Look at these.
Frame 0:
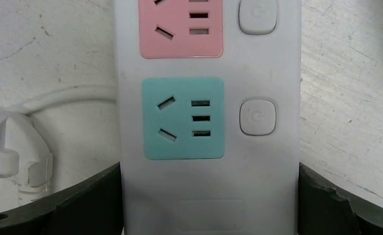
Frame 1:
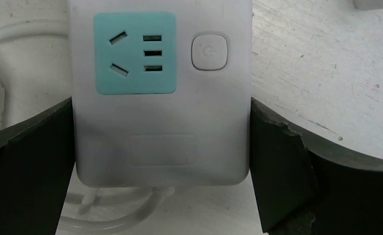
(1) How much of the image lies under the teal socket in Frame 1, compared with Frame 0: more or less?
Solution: More.
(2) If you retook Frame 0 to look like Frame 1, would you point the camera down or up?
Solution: Down.
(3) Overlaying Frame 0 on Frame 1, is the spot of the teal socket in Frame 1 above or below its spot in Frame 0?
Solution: Above.
